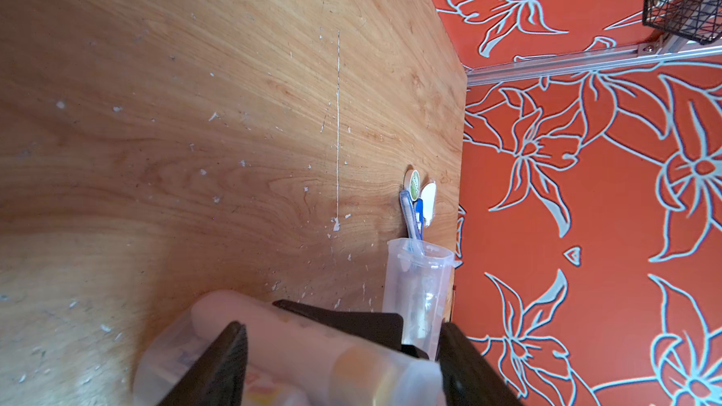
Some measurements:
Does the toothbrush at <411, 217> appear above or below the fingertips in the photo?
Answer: above
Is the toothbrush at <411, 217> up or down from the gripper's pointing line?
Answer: down
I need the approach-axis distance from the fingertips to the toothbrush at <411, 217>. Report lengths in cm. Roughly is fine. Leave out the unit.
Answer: 27
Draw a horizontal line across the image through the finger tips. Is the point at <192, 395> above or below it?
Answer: below
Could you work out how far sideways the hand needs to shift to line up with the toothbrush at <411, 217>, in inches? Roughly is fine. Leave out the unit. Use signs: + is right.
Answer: +4
